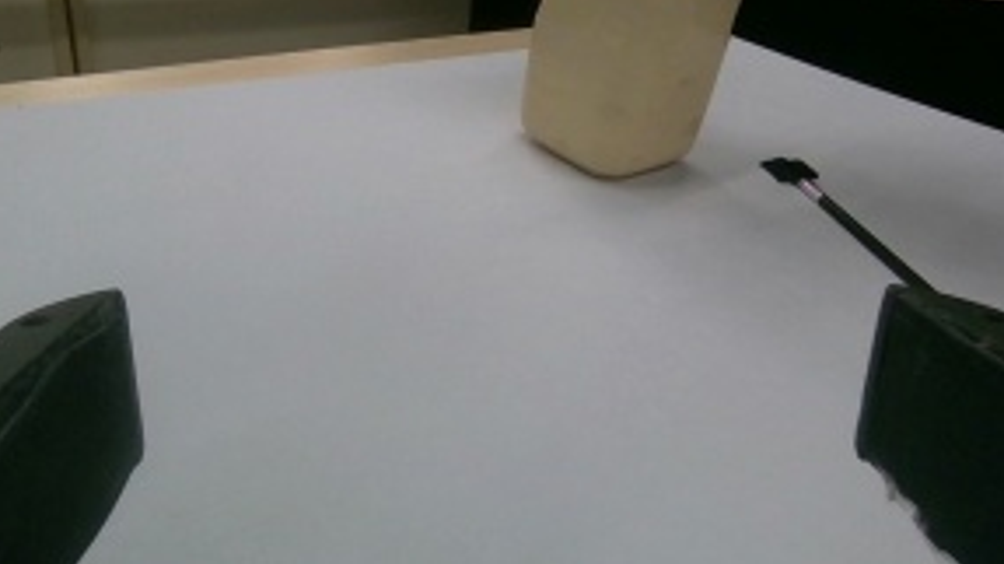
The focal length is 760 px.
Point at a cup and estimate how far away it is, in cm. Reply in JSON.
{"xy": [631, 33], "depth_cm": 36.4}
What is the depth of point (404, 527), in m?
0.21
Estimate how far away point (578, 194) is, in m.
0.39
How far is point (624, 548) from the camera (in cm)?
21.0
